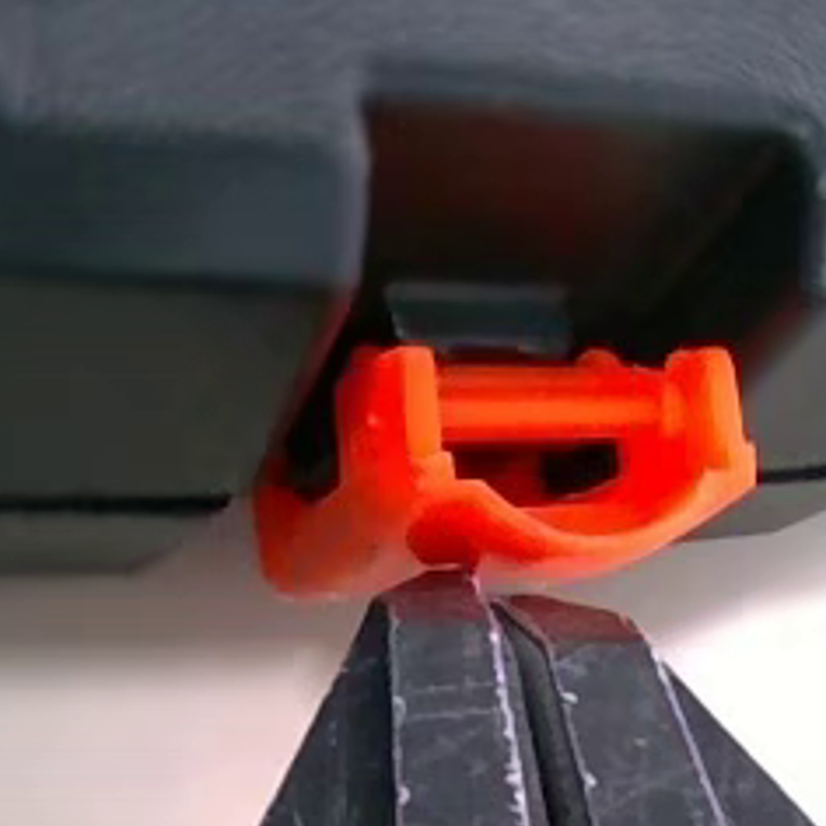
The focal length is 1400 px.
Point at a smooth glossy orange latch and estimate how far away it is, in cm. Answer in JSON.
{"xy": [551, 470], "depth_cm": 10.7}
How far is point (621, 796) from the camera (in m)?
0.070
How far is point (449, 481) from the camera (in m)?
0.094
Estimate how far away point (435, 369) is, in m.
0.098
